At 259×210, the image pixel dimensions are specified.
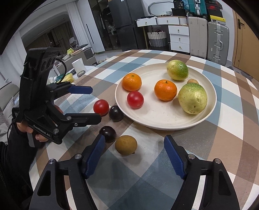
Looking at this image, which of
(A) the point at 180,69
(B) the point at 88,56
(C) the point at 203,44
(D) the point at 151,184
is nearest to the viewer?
(D) the point at 151,184

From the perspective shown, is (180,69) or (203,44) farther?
(203,44)

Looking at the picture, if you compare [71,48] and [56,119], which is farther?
[71,48]

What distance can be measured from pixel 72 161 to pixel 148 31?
233.7 cm

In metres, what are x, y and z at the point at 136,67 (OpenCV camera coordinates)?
(0.010, -0.156, 0.322)

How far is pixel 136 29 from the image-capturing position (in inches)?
60.26

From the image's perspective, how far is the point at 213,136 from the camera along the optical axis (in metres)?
0.119

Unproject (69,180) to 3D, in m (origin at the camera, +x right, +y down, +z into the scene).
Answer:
(-0.116, 0.123, 0.116)

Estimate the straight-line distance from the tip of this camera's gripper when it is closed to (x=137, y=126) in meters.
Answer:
0.040

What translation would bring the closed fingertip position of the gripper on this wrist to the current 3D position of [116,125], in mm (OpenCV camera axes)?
(-33, -12, 49)

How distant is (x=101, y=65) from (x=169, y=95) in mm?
397

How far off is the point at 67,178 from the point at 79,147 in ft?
0.229

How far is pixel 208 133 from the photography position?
0.126 metres

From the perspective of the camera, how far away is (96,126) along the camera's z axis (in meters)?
0.187

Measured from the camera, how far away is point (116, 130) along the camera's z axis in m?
0.170

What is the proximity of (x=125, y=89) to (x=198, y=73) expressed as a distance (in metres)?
0.182

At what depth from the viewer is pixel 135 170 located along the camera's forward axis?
0.392 ft

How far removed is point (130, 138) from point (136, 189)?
73 millimetres

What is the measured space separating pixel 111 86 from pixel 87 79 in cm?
15.3

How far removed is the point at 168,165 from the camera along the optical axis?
114mm

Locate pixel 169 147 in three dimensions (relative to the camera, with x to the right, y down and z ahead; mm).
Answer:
(38, 39, 97)

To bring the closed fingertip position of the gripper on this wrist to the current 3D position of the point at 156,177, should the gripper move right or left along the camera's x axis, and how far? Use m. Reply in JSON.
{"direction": "right", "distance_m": 0.029}

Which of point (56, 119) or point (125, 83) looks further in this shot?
point (125, 83)

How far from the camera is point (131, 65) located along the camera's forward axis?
0.339 m

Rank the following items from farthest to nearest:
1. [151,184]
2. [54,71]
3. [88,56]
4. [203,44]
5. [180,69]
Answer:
[88,56]
[203,44]
[54,71]
[180,69]
[151,184]

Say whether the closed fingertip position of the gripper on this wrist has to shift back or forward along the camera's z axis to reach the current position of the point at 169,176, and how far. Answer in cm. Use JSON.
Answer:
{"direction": "back", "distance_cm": 2.6}

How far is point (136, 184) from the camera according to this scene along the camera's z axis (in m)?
0.106
